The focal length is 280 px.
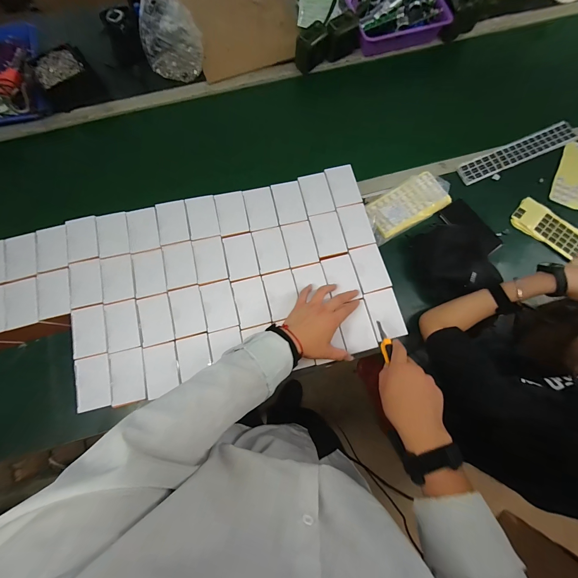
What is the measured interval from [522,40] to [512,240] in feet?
2.738

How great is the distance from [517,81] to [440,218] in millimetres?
845

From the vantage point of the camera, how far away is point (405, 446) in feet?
1.153

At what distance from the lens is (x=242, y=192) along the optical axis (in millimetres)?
614

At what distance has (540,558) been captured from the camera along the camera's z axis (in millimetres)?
1050

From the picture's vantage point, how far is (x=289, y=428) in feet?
1.685

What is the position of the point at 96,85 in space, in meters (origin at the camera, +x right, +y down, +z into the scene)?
(-0.568, -0.601, 0.813)

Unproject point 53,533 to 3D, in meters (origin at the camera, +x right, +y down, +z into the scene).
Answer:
(-0.169, 0.175, 0.197)

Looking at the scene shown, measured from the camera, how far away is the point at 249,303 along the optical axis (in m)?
0.558

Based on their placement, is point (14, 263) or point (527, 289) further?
point (14, 263)

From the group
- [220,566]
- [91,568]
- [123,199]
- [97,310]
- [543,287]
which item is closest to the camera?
[91,568]

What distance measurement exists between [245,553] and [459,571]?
0.756 ft

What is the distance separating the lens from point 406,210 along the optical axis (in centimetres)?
73.0

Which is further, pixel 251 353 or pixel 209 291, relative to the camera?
pixel 209 291

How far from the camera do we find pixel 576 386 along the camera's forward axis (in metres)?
0.525

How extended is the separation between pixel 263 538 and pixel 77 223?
2.219 ft

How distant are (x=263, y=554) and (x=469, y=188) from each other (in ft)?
2.858

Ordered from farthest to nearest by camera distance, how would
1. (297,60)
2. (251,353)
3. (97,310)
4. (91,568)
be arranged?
1. (297,60)
2. (97,310)
3. (251,353)
4. (91,568)

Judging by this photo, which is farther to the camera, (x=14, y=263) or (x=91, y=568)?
(x=14, y=263)

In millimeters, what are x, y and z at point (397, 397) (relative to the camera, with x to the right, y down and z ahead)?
(153, 152, 387)

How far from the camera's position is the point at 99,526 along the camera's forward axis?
0.669ft

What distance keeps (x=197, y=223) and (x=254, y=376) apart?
380mm

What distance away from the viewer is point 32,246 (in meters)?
0.589
